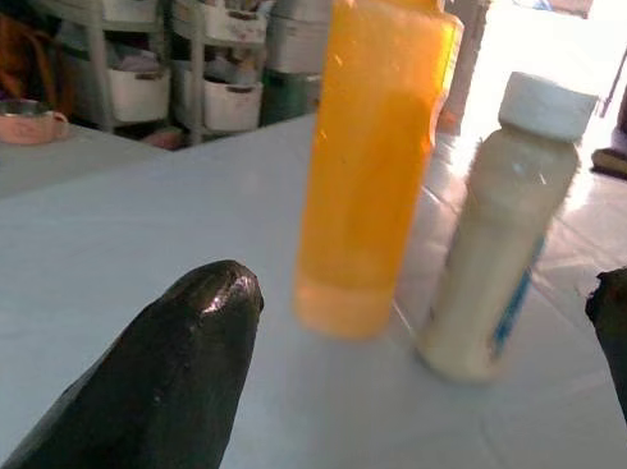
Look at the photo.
1. If the image were wrongly displayed as its mirror image, which way would one look from the yellow squeeze bottle at (x=393, y=45) to find the white nozzle cap at (x=540, y=106), left or right?
left
2. After a horizontal flip of the picture, would the white nozzle cap at (x=540, y=106) sit further to the left or right than the yellow squeeze bottle at (x=393, y=45)?
left
